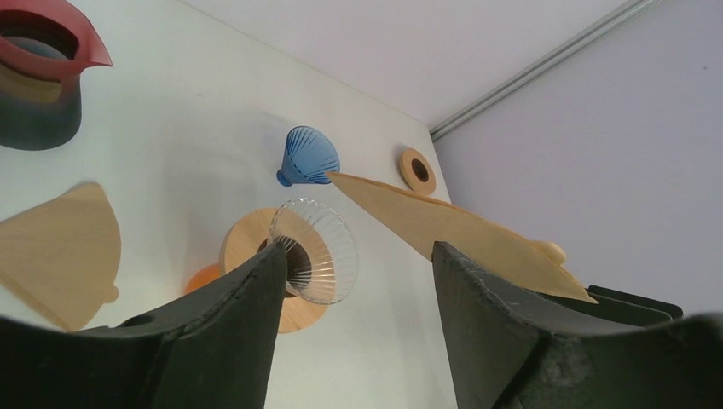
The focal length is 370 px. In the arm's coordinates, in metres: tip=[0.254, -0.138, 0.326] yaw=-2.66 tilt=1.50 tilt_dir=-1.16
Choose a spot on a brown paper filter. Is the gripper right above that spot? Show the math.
Brown paper filter: at (61, 238)
Going straight down, the gripper lands at: (127, 365)
Error right in the image ≈ -0.092 m
Error up in the image ≈ 0.102 m
Image right, in the arm's axes = (cos(yaw), sin(yaw)) = (cos(-2.66), sin(-2.66)) = (-0.886, -0.463)
Image up, in the arm's axes = (-sin(yaw), cos(yaw)) = (0.463, -0.886)
Move = error right × image right + error up × image up = -0.092 × (-0.886, -0.463) + 0.102 × (0.463, -0.886) = (0.129, -0.048) m
Target = tip + move = (0.254, -0.138) + (0.129, -0.048) = (0.383, -0.186) m
Length of the move = √(0.129² + (-0.048)²) = 0.138 m
Lined up (within 0.02 m)? 0.138 ≥ 0.02, so no
